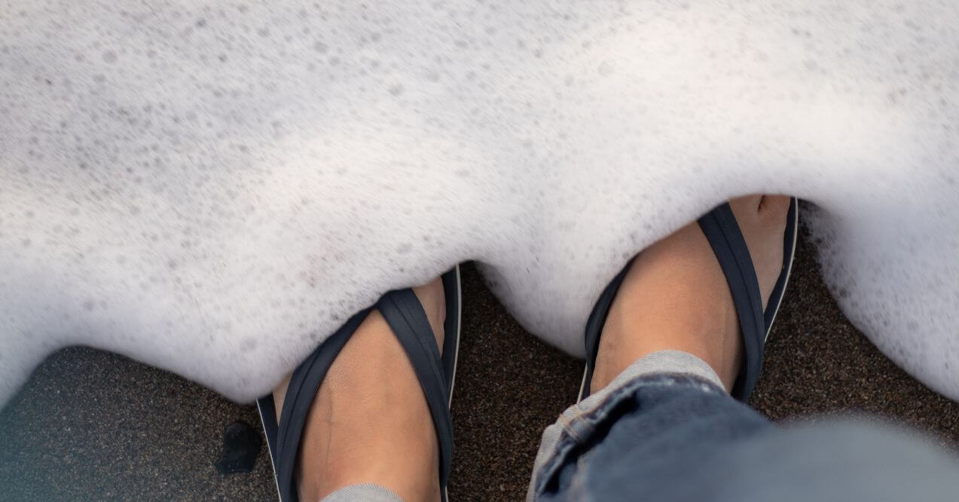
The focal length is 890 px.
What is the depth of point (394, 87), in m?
0.559
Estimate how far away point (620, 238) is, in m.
0.546
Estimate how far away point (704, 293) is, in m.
0.527
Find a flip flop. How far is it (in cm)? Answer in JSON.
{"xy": [738, 286], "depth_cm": 53.0}
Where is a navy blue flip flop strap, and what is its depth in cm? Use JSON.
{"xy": [424, 365], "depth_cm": 52.9}
